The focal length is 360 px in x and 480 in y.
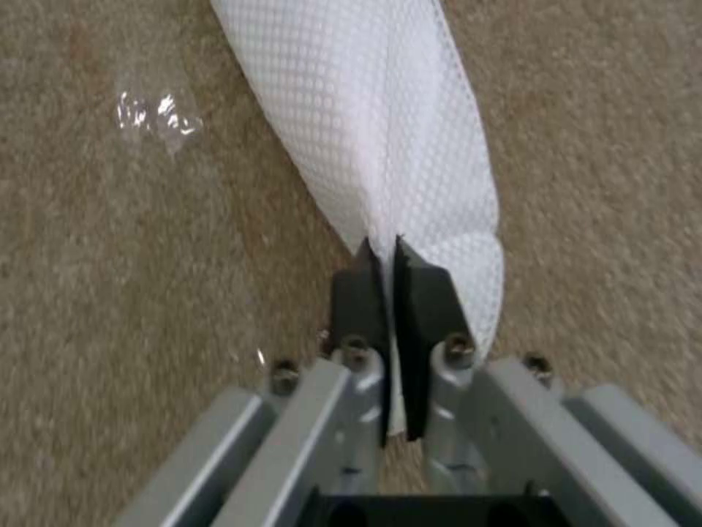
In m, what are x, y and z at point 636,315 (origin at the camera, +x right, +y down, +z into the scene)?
(0.124, 0.017, 0.155)

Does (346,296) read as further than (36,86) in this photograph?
No

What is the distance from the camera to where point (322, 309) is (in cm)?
14.6

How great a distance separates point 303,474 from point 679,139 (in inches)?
8.43

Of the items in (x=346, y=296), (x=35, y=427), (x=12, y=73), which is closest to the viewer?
(x=346, y=296)

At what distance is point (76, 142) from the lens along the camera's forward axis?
14.6 centimetres

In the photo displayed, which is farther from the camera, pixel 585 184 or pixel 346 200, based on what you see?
pixel 585 184

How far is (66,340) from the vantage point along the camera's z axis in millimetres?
133

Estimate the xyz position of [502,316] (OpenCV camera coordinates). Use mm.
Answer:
(63, 16, 150)

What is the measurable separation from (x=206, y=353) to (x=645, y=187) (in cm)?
20.3

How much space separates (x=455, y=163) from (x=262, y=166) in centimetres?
8.2

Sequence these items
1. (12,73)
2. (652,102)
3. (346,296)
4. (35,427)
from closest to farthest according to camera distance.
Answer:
(346,296) < (35,427) < (12,73) < (652,102)

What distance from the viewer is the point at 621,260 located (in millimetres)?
159

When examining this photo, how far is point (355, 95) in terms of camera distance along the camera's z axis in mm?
134

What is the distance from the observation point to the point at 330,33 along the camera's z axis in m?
0.14

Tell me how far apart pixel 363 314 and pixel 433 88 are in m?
0.09

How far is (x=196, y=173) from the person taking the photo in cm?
14.9

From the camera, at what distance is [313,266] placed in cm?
14.8

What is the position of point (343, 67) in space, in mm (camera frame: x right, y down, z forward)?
(-4, -56, 135)

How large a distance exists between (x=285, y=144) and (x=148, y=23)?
0.254ft

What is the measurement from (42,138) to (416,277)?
0.16 metres

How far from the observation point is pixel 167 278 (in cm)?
14.0

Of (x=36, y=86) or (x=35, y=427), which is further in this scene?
(x=36, y=86)
